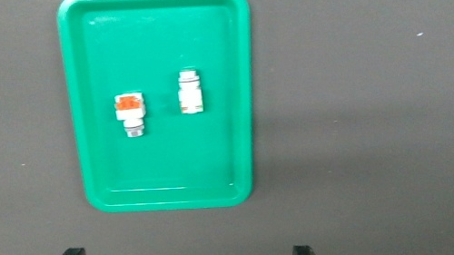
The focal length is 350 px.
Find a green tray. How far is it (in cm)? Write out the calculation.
Pixel: (129, 42)
Endpoints: (70, 103), (251, 94)
Span in pixels = √((251 − 70)² + (103 − 94)²) = 181 px
Actual span ≈ 26.4 cm
Distance = focal length × actual span ÷ span in pixels = 350 × 26.4 ÷ 181 = 51.0 cm
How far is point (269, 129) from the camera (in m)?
0.561
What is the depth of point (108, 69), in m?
0.527
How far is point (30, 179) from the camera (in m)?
0.577
